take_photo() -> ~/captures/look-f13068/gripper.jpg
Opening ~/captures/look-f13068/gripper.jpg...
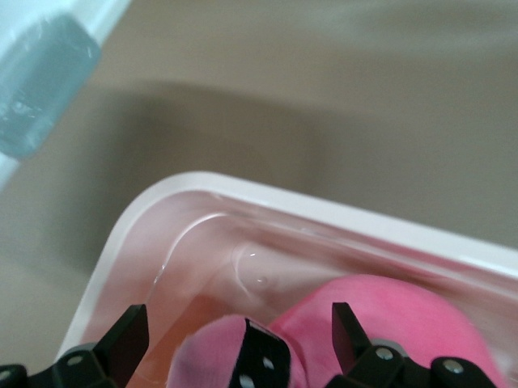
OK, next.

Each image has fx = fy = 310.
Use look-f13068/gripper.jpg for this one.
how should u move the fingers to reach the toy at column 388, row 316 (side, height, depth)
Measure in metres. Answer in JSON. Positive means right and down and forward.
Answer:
{"right_m": 0.087, "down_m": 0.015, "forward_m": 0.019}
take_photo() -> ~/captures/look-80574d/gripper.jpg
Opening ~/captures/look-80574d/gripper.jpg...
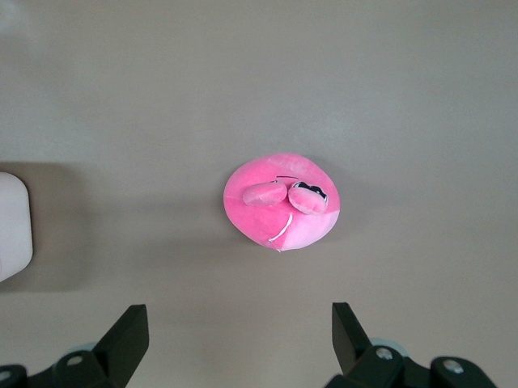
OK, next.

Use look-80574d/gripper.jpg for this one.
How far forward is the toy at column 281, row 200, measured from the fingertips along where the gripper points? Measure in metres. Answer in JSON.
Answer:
{"result_m": 0.262}
